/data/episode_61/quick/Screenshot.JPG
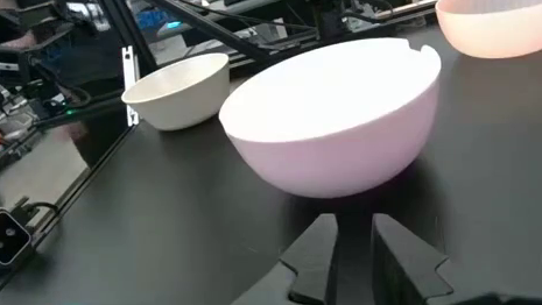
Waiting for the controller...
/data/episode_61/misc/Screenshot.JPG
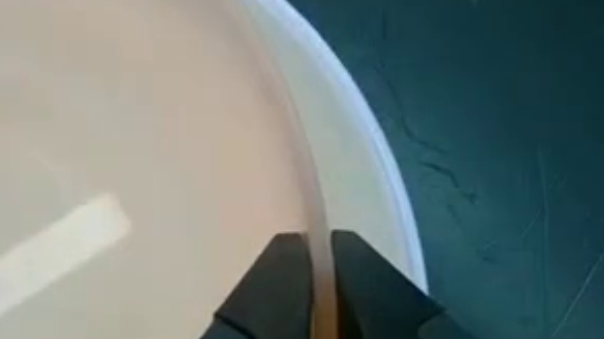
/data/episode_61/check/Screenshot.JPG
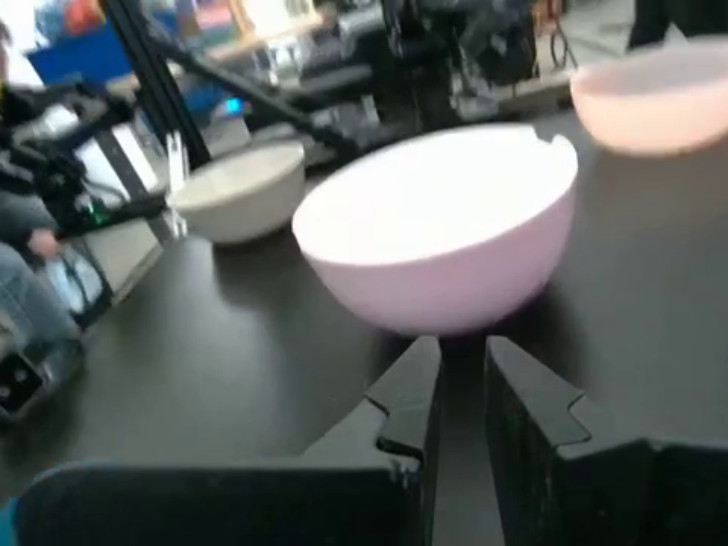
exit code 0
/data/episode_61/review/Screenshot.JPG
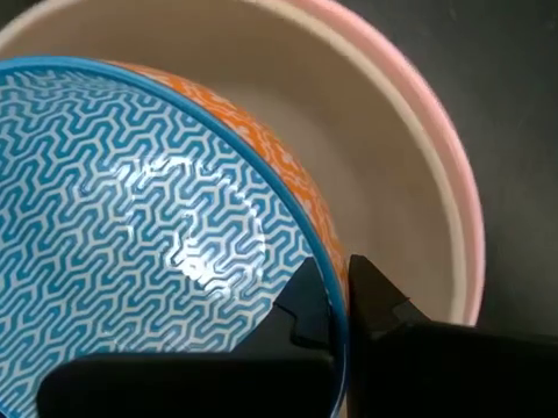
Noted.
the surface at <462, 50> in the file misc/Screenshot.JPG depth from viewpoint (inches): 9.9
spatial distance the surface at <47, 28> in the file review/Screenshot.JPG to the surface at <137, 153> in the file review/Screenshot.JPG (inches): 2.6
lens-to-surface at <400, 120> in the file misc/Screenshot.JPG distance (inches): 9.7
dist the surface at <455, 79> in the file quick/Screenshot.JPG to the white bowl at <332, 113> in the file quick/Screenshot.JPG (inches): 7.8
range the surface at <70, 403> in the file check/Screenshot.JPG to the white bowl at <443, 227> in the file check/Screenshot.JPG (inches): 13.8
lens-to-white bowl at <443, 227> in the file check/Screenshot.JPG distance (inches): 16.1
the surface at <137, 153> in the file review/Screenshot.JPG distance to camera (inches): 5.1
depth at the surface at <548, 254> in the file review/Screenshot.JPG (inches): 7.8
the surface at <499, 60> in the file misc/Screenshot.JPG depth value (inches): 9.8
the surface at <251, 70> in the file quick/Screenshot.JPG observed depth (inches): 30.4
